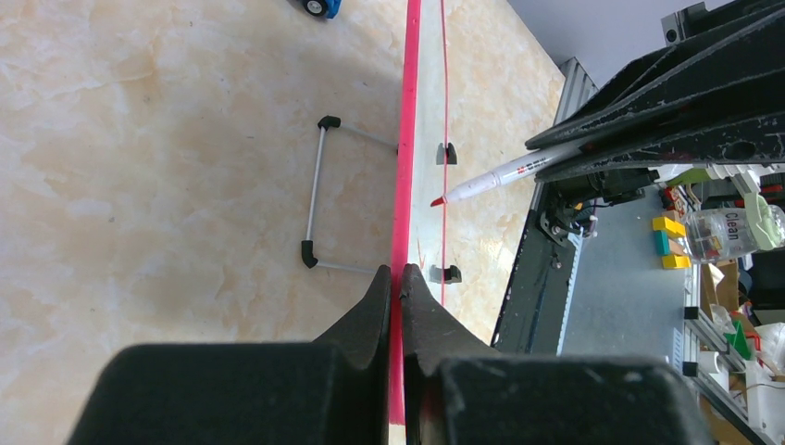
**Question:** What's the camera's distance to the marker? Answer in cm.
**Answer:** Approximately 19.1cm

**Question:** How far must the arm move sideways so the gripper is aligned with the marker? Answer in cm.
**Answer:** 5.9cm to the right

